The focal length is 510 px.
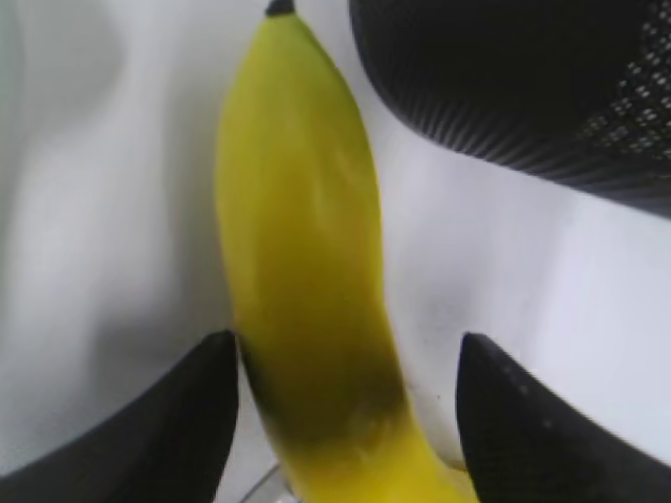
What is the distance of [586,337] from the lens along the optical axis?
172mm

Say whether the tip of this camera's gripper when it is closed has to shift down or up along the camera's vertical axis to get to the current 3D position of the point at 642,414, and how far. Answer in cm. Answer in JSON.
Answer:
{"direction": "down", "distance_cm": 3.2}

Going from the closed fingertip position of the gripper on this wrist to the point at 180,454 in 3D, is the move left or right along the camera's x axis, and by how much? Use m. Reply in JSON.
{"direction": "left", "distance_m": 0.028}

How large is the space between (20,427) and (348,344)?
8.4 cm

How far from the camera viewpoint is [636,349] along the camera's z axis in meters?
0.180

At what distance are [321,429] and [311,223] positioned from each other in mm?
47

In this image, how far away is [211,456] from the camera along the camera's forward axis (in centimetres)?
10.0

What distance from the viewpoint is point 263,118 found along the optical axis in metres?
0.100

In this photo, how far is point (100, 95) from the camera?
4.33 inches

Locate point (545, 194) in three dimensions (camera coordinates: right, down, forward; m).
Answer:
(0.061, -0.011, 0.150)

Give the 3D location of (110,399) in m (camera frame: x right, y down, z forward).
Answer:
(-0.057, 0.042, 0.131)

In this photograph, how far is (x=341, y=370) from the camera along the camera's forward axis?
11.3cm

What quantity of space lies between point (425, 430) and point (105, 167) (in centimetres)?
12.1

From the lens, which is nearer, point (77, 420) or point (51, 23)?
point (51, 23)

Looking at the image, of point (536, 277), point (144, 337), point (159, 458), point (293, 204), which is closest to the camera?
point (159, 458)

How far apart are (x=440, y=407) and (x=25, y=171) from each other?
131 millimetres

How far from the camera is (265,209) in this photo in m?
0.103

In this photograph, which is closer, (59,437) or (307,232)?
(307,232)

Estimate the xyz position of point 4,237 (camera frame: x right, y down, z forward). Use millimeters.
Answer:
(-72, 1, 113)

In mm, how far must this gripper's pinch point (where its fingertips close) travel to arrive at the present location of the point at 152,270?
54

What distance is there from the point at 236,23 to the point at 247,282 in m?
0.057

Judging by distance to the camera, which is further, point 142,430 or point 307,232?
point 307,232

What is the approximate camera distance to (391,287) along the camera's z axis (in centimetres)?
14.4

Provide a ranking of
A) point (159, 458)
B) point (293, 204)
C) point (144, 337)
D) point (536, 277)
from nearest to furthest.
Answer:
1. point (159, 458)
2. point (293, 204)
3. point (144, 337)
4. point (536, 277)

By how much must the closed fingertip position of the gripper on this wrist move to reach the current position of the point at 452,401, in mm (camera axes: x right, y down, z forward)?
(34, 18, 44)

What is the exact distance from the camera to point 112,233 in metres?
0.119

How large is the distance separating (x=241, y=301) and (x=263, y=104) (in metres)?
0.042
